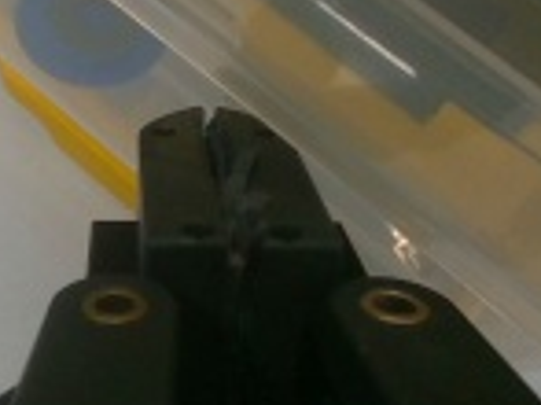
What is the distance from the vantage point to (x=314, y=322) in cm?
8.2

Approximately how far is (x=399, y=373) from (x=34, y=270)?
204 mm

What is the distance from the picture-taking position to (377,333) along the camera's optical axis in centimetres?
7.4

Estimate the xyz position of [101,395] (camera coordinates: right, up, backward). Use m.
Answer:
(-0.014, -0.015, -0.064)

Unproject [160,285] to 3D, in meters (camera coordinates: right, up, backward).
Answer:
(-0.011, -0.008, -0.078)

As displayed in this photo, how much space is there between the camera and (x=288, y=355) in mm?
85

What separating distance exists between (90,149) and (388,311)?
191mm

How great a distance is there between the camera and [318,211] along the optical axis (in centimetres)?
9.0

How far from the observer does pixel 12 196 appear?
25.9 cm

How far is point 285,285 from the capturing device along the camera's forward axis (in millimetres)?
84

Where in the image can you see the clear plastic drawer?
[377,42]

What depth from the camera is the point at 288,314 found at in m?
0.084

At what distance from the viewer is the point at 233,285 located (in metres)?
0.084
